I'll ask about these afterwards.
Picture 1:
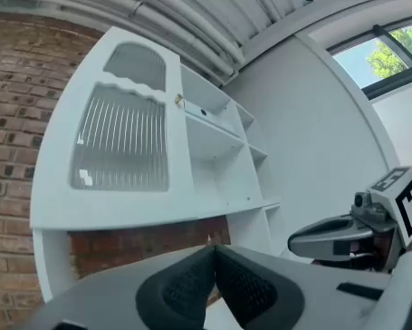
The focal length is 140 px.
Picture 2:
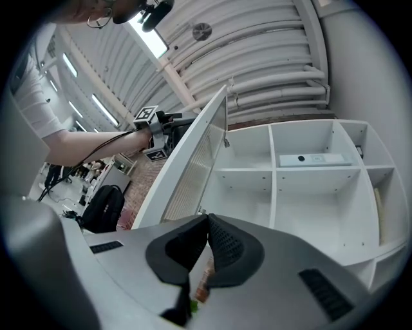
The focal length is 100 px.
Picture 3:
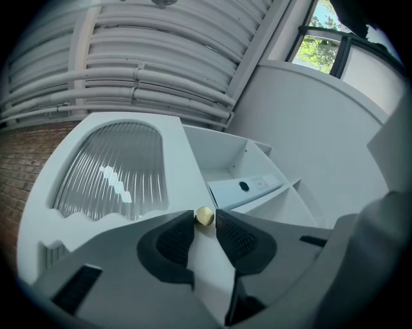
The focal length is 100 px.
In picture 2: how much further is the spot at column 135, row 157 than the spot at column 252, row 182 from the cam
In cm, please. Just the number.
266.4

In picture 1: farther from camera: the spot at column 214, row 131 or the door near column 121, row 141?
spot at column 214, row 131

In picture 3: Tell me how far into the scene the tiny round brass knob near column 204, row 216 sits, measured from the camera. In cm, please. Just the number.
10.7

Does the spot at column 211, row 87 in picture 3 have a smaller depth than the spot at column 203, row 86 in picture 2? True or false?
True.

